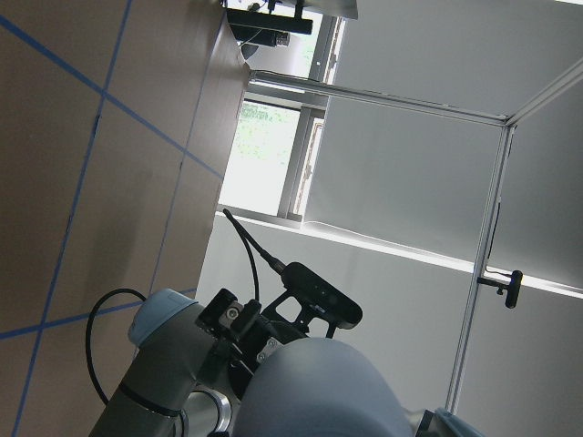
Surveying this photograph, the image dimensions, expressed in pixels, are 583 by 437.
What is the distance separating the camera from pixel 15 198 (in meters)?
0.573

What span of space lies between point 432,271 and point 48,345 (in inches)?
85.66

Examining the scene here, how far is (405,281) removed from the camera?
2514 mm

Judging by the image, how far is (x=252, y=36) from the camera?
1365 mm

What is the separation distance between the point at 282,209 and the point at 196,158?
173.6 centimetres

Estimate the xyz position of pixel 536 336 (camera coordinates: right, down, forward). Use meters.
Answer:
(1.439, 0.682, 2.473)

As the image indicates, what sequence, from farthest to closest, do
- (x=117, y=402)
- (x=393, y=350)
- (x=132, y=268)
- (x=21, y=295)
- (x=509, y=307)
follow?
(x=393, y=350) → (x=509, y=307) → (x=132, y=268) → (x=21, y=295) → (x=117, y=402)

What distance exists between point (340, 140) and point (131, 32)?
1984 millimetres

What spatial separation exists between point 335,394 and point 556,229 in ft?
9.339

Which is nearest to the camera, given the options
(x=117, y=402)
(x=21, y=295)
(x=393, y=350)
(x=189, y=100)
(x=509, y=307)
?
(x=117, y=402)

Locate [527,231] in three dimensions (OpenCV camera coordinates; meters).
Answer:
(1.428, 0.069, 2.553)

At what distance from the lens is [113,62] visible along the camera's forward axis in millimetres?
720

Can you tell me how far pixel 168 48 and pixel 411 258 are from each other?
1.984m

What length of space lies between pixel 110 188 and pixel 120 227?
0.343ft

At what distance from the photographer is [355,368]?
0.190m

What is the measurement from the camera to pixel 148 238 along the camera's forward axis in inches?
39.95

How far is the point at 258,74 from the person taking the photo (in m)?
1.505

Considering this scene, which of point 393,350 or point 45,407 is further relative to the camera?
point 393,350

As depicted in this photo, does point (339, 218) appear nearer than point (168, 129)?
No

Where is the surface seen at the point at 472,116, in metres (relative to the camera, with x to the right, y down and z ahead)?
(0.612, -0.353, 1.431)

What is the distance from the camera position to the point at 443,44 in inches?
105.66

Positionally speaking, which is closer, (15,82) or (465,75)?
(15,82)

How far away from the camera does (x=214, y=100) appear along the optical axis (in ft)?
4.049
